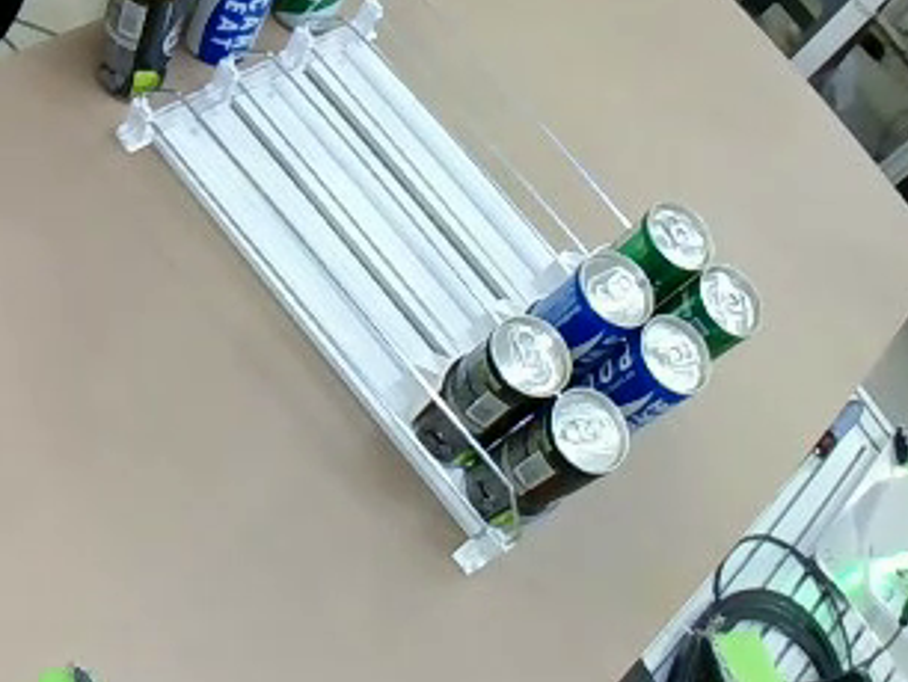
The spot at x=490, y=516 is 0.9 inches above the table.
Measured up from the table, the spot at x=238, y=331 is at 0.0 inches.
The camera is 23.4 inches above the table.
